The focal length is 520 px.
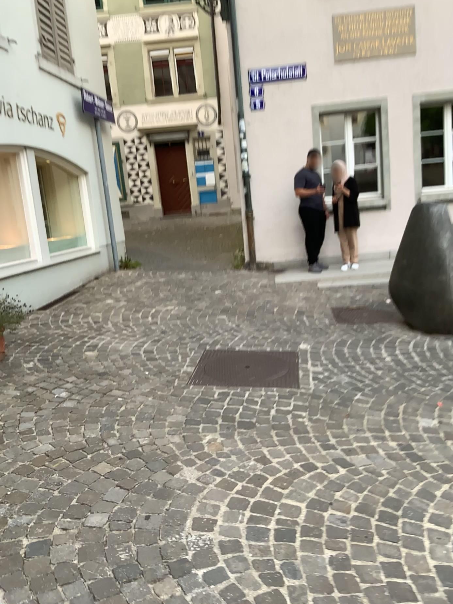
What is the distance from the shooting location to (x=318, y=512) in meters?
2.35

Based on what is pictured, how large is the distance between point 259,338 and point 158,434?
6.13ft

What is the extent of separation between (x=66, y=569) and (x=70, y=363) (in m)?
2.40

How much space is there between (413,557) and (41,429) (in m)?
2.13

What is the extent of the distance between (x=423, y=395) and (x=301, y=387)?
826 millimetres

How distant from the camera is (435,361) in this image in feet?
13.6

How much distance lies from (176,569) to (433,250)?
3644mm

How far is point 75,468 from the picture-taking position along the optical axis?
8.87 ft

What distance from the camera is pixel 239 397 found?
11.7 ft

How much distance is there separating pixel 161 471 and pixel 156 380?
125 cm

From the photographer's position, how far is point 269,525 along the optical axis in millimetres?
2266

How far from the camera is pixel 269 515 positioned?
7.66ft

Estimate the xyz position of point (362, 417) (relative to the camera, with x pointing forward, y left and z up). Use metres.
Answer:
(3.27, -0.85, -0.72)

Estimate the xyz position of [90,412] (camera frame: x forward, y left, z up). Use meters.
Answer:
(3.37, 0.87, -0.71)

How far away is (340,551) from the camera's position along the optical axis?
2119 millimetres

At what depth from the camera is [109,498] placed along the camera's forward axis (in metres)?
2.46

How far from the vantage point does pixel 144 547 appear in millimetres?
2126

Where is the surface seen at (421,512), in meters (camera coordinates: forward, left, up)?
(2.37, -0.88, -0.96)
